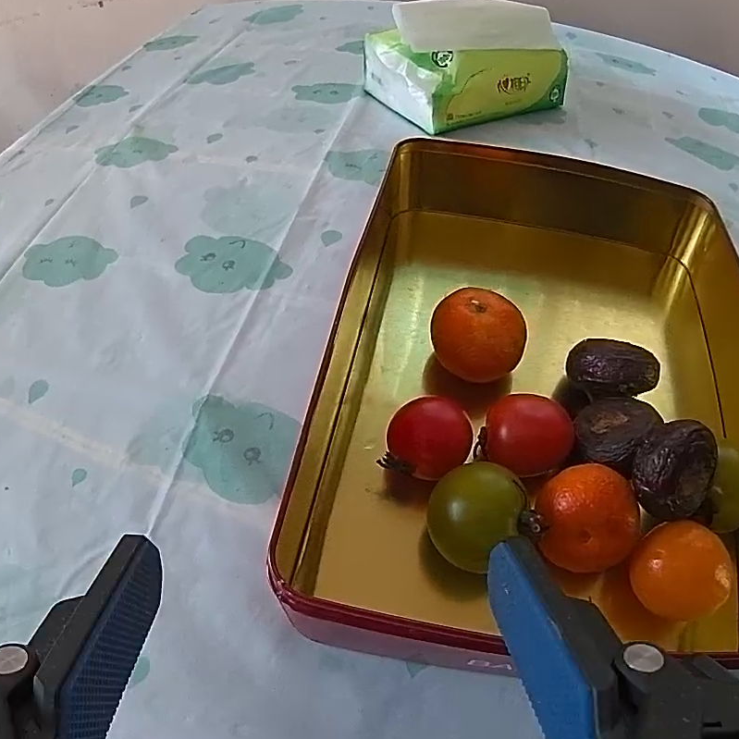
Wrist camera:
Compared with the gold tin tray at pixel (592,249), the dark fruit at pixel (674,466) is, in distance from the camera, closer.
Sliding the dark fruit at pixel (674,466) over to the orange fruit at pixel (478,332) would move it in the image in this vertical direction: up.
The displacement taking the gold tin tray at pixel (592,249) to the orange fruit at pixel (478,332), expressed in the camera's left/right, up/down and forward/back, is 8.9 centimetres left, 5.7 centimetres down and 6.9 centimetres back.
